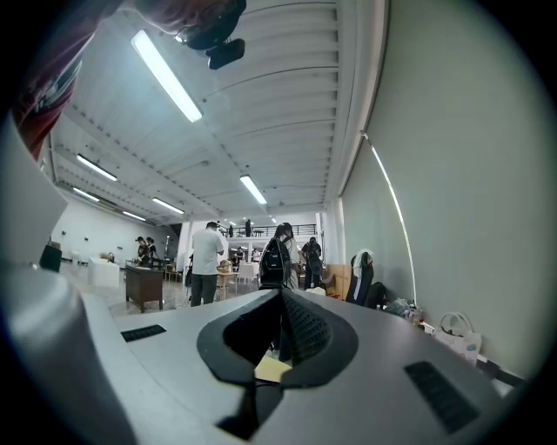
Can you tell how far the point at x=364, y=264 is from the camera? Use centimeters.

roughly 125.5 centimeters

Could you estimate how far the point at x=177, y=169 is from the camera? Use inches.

roughly 110.8 inches

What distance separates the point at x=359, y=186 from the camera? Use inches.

roughly 86.0 inches

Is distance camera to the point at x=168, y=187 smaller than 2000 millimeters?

no

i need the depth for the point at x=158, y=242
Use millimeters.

roughly 4898 millimeters

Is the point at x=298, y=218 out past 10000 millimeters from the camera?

no

